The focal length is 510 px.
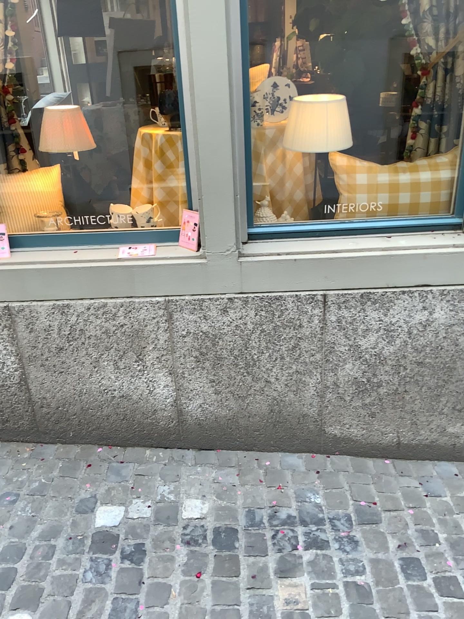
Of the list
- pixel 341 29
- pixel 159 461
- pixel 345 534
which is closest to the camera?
pixel 345 534

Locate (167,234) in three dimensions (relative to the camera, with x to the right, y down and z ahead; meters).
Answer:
(-0.26, -0.28, 2.09)

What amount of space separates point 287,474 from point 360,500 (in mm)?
307

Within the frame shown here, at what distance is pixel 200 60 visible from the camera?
1677 millimetres

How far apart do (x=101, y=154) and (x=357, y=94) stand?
169 cm

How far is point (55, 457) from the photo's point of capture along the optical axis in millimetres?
2180

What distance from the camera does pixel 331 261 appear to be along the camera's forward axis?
1.96 m

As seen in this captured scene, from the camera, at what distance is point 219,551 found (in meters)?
1.79

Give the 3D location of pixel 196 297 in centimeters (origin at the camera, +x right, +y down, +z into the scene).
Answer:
(-14, -2, 201)

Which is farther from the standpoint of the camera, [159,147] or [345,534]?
[159,147]

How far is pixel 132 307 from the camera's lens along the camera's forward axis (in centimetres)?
203

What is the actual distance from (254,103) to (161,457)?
1.67 m

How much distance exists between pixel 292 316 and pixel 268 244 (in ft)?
0.99

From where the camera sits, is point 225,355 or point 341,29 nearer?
point 225,355

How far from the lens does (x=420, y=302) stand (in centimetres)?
200

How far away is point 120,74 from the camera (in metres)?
3.23

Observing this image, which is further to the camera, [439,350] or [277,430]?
[277,430]

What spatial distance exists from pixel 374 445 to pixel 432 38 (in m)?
1.69

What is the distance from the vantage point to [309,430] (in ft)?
7.34

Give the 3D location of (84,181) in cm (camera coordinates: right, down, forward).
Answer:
(-103, -85, 359)

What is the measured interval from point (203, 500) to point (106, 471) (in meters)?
0.43

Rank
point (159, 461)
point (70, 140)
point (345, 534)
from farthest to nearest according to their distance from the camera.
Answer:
point (159, 461) > point (70, 140) > point (345, 534)

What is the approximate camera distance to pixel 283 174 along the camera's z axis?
2.27 meters
